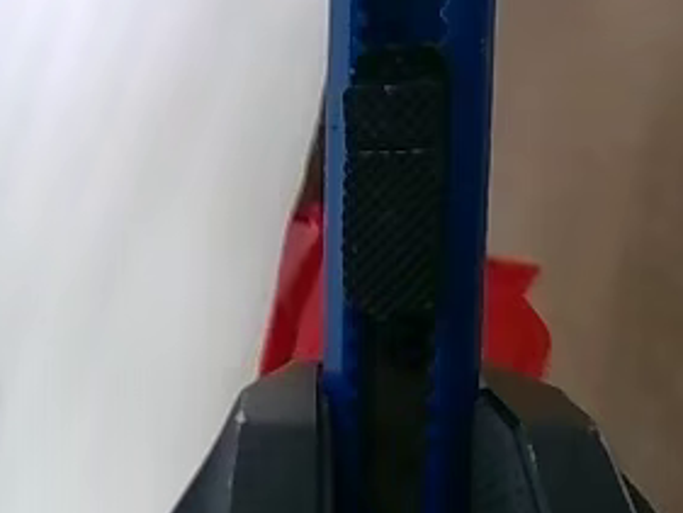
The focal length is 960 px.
proximity winner the point at (x=74, y=234) vs the blue cutter at (x=416, y=110) ... the blue cutter at (x=416, y=110)
the point at (x=25, y=485) depth value ... 11.5 inches
closer to camera (the point at (x=363, y=200) vs the point at (x=30, y=375)) ... the point at (x=363, y=200)
the point at (x=57, y=168) depth value ... 12.3 inches
